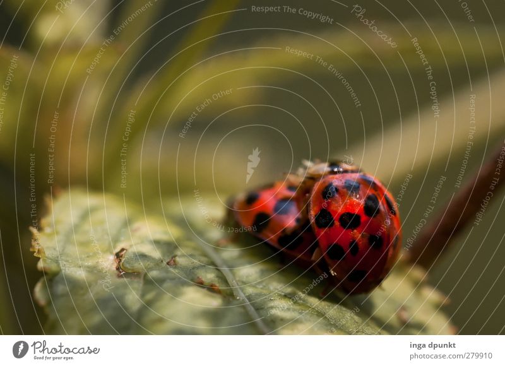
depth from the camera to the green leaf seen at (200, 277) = 4 cm
